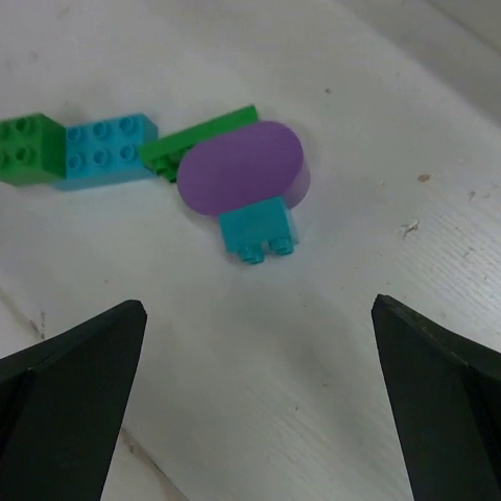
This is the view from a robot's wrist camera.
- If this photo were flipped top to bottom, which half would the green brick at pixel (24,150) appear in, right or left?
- Left.
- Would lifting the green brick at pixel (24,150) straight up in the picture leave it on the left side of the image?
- Yes.
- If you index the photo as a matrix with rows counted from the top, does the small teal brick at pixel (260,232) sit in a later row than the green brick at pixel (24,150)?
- Yes.
